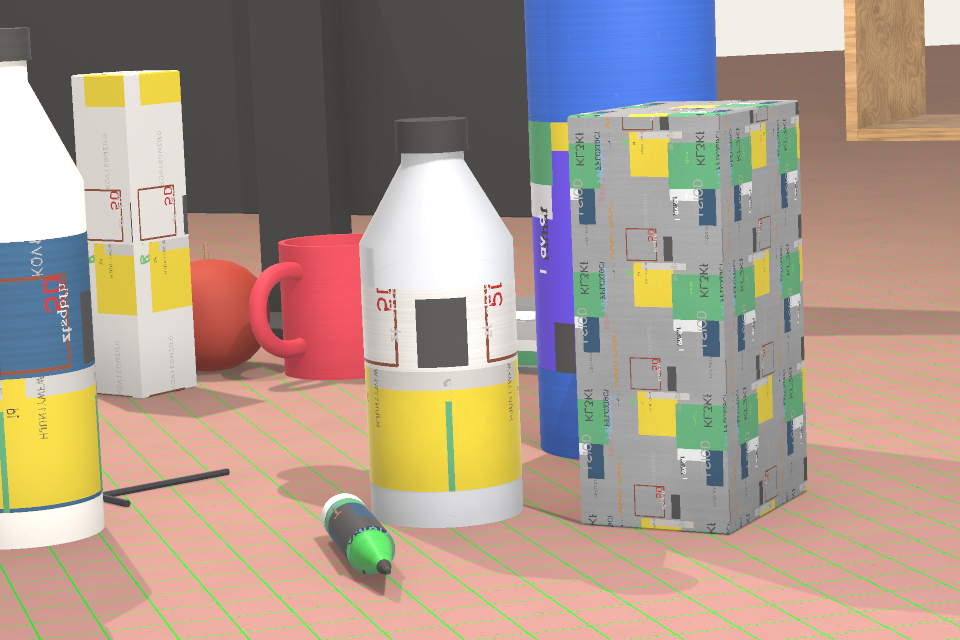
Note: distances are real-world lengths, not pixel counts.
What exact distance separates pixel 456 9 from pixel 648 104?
0.544m

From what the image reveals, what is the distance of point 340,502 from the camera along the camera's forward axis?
3.323 feet

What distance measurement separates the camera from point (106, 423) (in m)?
1.325

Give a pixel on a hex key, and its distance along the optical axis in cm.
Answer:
(158, 484), 114.8 cm

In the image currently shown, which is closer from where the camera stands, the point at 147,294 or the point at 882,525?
the point at 882,525

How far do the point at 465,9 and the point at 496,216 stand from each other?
22.27 inches

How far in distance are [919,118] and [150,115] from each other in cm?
204.0

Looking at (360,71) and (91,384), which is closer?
(91,384)

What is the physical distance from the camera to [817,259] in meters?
1.919

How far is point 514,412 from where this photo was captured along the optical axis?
105.7cm

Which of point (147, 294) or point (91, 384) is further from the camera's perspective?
point (147, 294)

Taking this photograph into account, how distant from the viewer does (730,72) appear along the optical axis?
5211mm

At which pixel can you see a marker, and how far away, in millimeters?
(358,534), 964 millimeters

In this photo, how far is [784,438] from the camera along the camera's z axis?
105.9 cm

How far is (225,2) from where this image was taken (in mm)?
1682

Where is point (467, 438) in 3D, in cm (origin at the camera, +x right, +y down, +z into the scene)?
(-0.5, 4.8, 104.0)

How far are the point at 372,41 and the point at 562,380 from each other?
510 mm

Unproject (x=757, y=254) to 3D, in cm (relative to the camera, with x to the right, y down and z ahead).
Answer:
(11.1, -2.6, 102.6)

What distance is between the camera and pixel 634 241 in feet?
3.312
